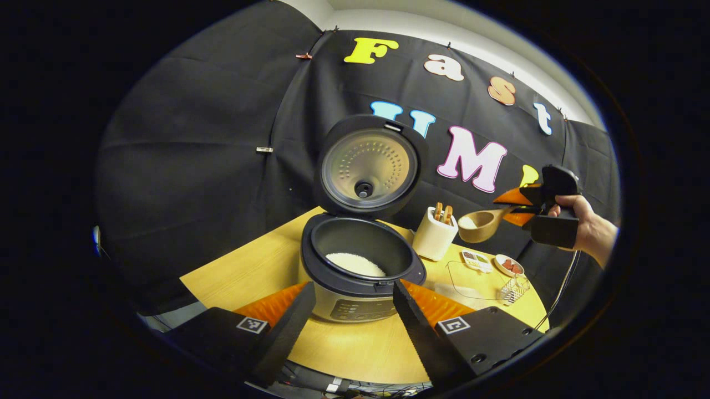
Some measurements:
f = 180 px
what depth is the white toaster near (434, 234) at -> About 56.0 cm from the camera.
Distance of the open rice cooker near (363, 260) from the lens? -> Somewhere near 42.9 cm.
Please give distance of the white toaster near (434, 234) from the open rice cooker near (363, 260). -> Looks like 28.7 cm.
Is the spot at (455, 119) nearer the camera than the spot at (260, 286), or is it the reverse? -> The spot at (260, 286) sits closer.
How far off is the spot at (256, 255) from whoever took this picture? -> It's about 37.2 cm away.
